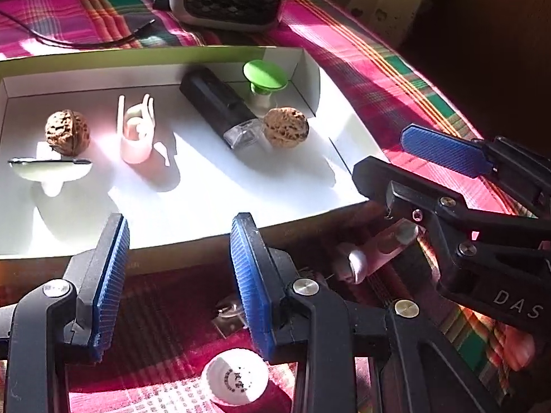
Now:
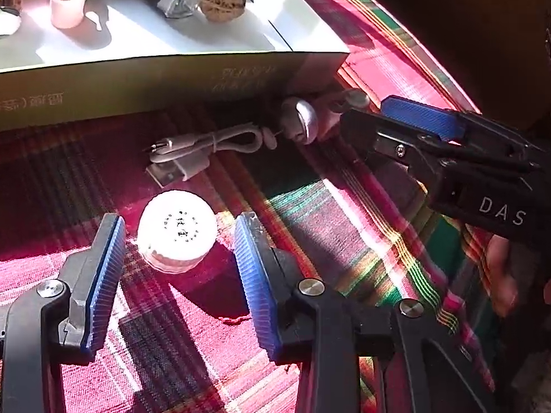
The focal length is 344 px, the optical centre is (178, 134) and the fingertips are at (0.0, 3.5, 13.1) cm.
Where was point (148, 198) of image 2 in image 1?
[213, 345]
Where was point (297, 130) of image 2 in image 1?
[347, 275]
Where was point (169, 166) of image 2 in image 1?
[233, 319]
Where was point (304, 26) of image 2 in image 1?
[364, 153]
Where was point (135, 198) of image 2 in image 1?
[201, 343]
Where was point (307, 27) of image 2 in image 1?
[366, 155]
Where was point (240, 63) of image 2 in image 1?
[299, 225]
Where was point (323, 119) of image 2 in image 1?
[372, 261]
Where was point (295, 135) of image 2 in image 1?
[345, 278]
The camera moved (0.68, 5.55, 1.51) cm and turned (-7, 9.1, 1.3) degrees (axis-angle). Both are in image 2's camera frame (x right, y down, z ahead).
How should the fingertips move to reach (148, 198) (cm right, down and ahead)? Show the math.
In image 1: (213, 345)
Lens distortion: too large to triangulate
Estimated depth ~ 13.9 cm
Right of the camera = (x - centre x) * depth / focal length = (148 - 178) * 13.9 / 344 = -1.2 cm
Down from the camera = (y - centre y) * depth / focal length = (198 - 134) * 13.9 / 344 = 2.6 cm
Offset = (right, down, depth) - fingertips = (-1.2, 2.6, 13.9) - (0.0, 3.5, 13.1) = (-1.2, -0.9, 0.8) cm
Between the fingers? maybe
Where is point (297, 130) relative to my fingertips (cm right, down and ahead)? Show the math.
In image 1: (347, 275)
Lens distortion: too large to triangulate
Estimated depth ~ 16.1 cm
Right of the camera ~ 5.8 cm
Down from the camera ~ -0.2 cm
Offset = (right, down, depth) - fingertips = (5.8, -0.2, 16.1) - (0.0, 3.5, 13.1) = (5.8, -3.7, 3.0) cm
Between the fingers? no
